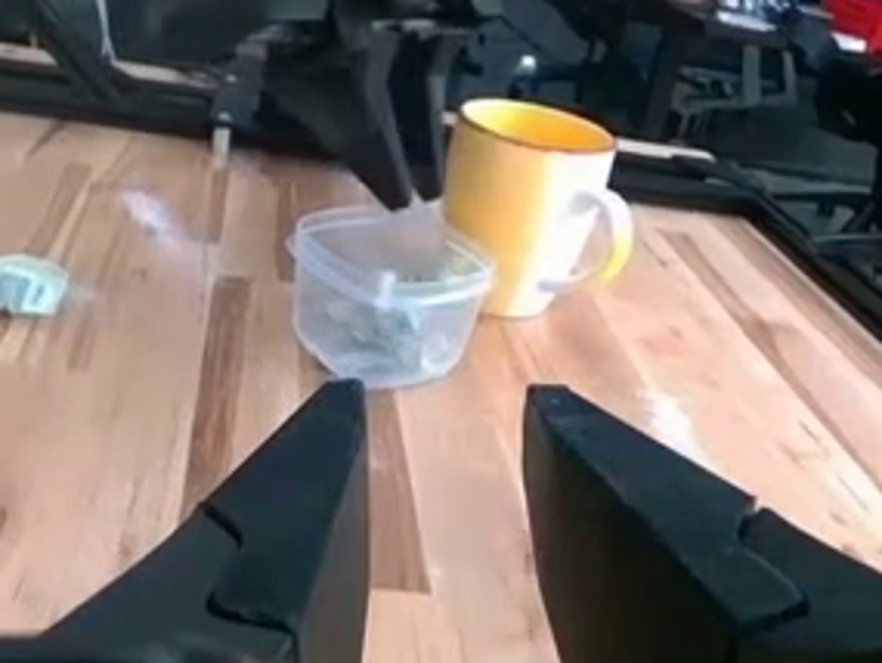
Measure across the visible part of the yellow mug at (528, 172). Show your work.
Real size ≈ 11.1 cm
Edges: (513, 102), (554, 295)
Apparent size = sqrt((554 - 513)^2 + (295 - 102)^2) = 197 px
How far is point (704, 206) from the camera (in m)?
0.804
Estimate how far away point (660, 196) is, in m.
0.800
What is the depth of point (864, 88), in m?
2.649
